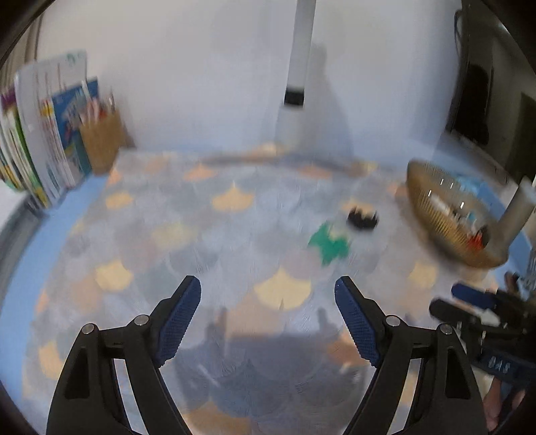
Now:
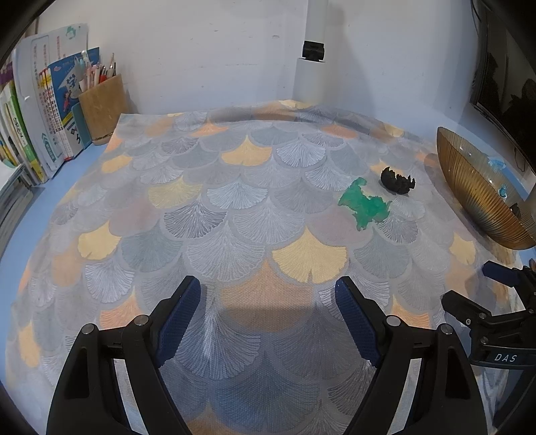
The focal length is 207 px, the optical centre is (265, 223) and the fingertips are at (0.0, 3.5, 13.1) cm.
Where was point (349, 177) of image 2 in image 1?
[319, 218]
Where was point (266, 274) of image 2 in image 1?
[249, 303]
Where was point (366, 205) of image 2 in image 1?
[331, 244]
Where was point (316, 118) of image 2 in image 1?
[295, 161]
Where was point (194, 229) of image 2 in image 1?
[193, 267]
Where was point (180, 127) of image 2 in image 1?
[175, 167]
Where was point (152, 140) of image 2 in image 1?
[150, 178]
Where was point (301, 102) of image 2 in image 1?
[281, 147]
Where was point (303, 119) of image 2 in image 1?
[283, 162]
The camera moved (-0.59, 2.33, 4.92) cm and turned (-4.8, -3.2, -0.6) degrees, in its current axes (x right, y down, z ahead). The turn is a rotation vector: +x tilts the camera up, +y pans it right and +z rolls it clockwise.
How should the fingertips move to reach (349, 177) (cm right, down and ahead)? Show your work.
In image 1: (319, 218)
Lens distortion: too large to triangulate
Estimated depth ≈ 21.7 cm
Right of the camera ≈ 9.5 cm
Down from the camera ≈ -5.2 cm
Offset = (right, down, depth) − fingertips = (9.5, -5.2, 21.7) − (0.0, 3.5, 13.1) = (9.5, -8.7, 8.6) cm
Would closing now pinch that exact spot? no
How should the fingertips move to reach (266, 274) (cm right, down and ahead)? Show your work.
In image 1: (249, 303)
Lens distortion: small
With the camera's turn undone = (249, 303) rotated by (4.8, 3.2, 0.6) degrees = (260, 283)
Disparity in y = 283 − 274 = 9 px, too small to triangulate
Estimated depth ≈ 13.7 cm
Right of the camera = (x − centre x) × depth / focal length = (266 − 265) × 13.7 / 207 = 0.1 cm
Down from the camera = (y − centre y) × depth / focal length = (274 − 223) × 13.7 / 207 = 3.4 cm
Offset = (right, down, depth) − fingertips = (0.1, 3.4, 13.7) − (0.0, 3.5, 13.1) = (0.1, -0.1, 0.6) cm
Would closing now pinch that exact spot? maybe
